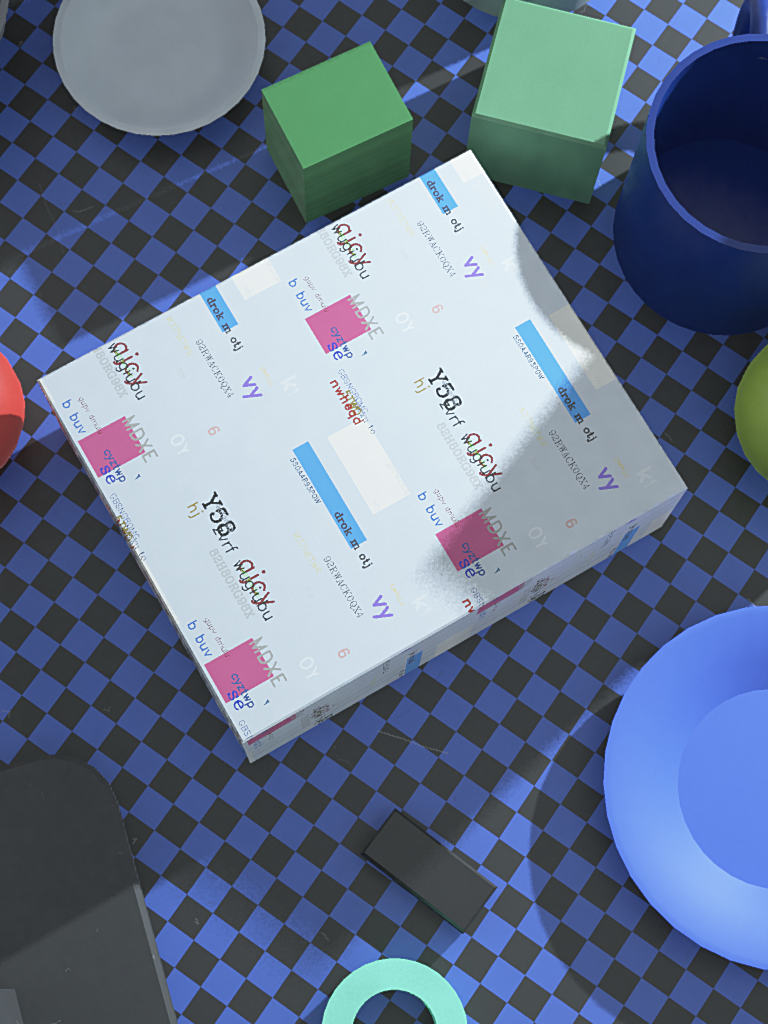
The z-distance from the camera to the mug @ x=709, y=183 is 790 mm.
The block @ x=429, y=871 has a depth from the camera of 708 mm.
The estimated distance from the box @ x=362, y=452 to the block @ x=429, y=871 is 162 mm.
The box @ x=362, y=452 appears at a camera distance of 697 mm.
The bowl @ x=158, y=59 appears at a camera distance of 799 mm.
